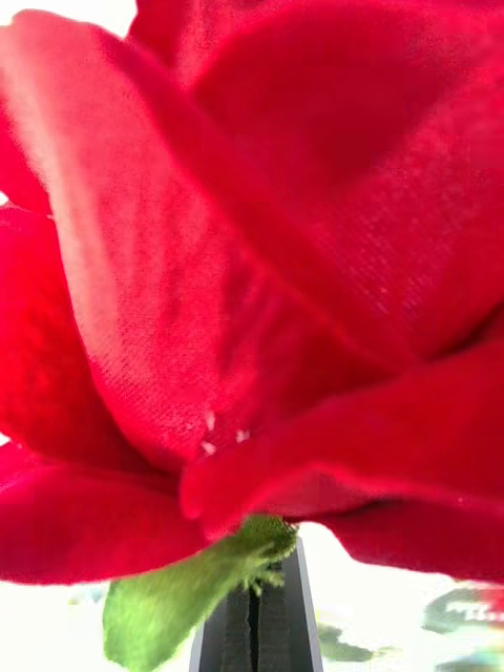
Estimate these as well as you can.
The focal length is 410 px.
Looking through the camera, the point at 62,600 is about 25.3 cm away.
